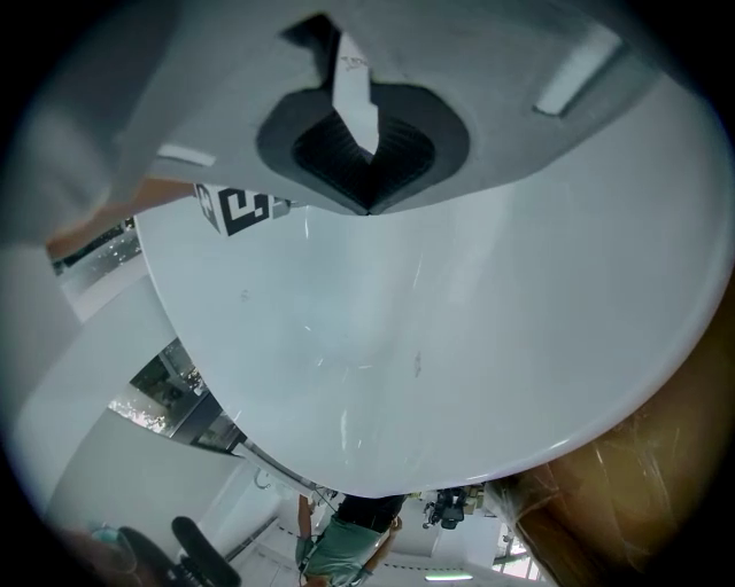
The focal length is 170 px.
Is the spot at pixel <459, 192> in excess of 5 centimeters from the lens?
Yes
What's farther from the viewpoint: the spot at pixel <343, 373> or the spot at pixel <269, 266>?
spot at pixel <343, 373>
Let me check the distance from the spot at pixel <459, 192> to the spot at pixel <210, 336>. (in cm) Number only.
60.8
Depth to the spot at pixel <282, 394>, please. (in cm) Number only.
64.7
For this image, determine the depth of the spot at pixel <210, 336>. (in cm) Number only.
38.8
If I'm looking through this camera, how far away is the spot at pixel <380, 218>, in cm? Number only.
43.2
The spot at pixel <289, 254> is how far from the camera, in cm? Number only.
51.4
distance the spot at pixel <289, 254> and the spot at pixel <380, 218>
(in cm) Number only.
30.1
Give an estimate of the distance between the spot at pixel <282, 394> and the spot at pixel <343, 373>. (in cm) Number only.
28.3
